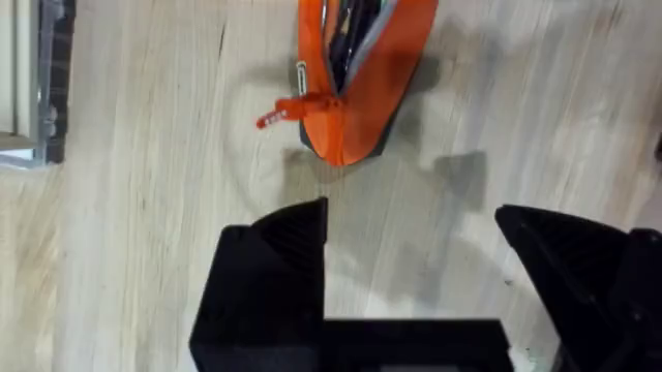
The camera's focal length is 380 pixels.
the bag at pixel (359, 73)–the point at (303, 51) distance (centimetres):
6.3
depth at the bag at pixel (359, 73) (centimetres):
25.6
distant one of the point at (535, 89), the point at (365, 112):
point at (535, 89)
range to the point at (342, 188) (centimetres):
36.2
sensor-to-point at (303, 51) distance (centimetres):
29.5
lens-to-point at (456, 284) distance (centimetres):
37.2
